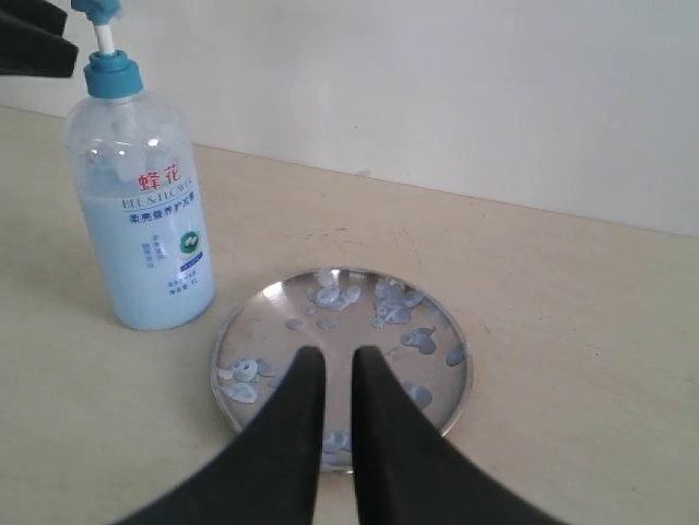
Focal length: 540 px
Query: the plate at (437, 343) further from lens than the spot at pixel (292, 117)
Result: No.
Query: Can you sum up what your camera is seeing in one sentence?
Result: A pump bottle of light blue liquid stands on a pale wooden surface beside a round metal plate dotted with bluish blobs, with dark gripper fingers in the foreground.
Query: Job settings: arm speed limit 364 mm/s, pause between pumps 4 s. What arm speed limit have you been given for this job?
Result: My arm speed limit is 364 mm/s.
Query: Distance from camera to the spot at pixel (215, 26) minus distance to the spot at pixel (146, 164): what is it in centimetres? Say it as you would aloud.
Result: Twenty-five centimetres.
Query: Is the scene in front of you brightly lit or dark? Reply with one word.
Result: Bright
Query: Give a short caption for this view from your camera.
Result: Pump bottle beside a spattered metal plate
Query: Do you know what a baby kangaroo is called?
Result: A joey
